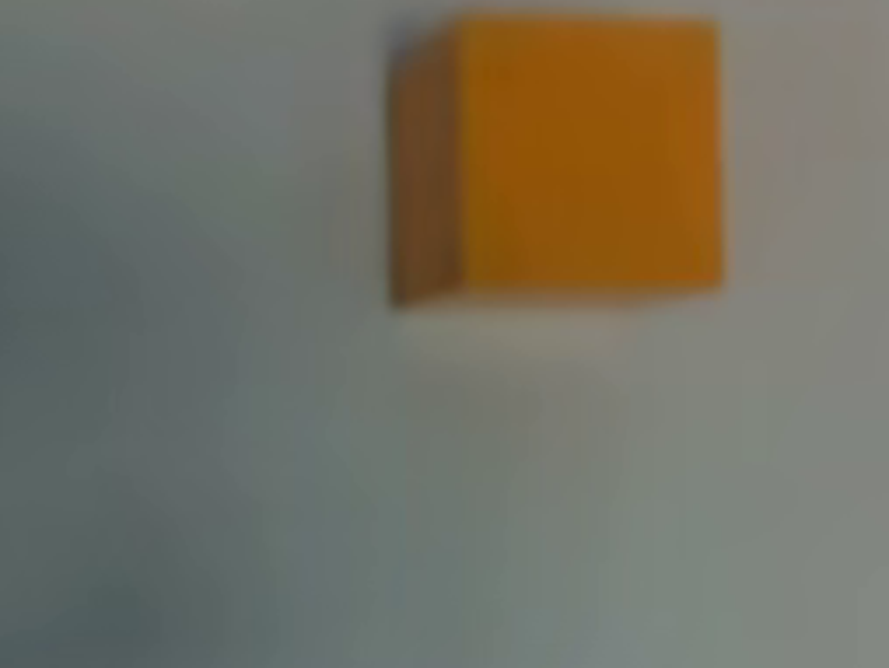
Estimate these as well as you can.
Input: What's the actual width across the orange cube at pixel (554, 141), in centimeters? Return JSON.
Output: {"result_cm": 5.0}
